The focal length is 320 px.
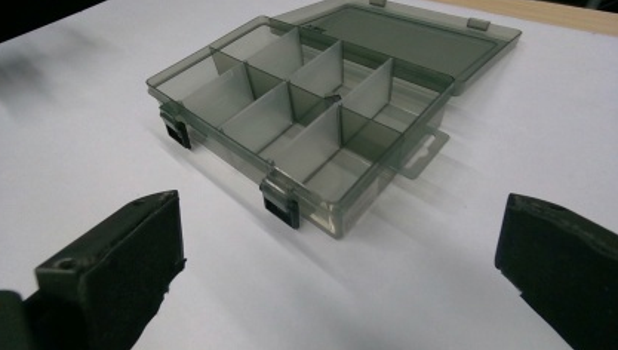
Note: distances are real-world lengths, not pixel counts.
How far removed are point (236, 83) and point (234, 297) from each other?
165mm

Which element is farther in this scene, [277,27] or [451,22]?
[451,22]

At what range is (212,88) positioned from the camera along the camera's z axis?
0.245 metres

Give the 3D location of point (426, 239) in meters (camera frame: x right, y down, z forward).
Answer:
(0.068, 0.037, 0.187)

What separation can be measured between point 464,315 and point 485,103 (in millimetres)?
170

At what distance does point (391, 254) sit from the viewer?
18.4 cm

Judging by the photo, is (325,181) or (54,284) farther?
(325,181)

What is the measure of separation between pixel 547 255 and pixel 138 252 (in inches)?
3.55

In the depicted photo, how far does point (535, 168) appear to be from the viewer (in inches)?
8.23

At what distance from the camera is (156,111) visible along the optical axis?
0.985ft

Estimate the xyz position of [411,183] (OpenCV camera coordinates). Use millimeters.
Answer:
(68, 5, 213)

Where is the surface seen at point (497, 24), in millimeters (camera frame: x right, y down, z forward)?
(190, -152, 324)

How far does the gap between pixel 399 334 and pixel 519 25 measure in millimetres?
319

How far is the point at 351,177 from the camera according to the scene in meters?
0.222

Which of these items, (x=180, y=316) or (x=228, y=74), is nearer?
(x=180, y=316)

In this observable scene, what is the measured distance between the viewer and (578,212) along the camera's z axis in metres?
0.186

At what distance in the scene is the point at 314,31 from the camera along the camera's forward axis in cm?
27.3

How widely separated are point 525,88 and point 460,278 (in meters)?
0.178

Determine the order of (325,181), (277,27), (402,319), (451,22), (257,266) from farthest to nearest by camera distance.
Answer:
(451,22), (277,27), (325,181), (257,266), (402,319)

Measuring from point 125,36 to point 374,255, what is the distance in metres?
0.429

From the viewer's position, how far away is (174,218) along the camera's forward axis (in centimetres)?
8.2

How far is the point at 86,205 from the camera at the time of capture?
0.236 m

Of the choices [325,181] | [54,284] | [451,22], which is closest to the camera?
[54,284]
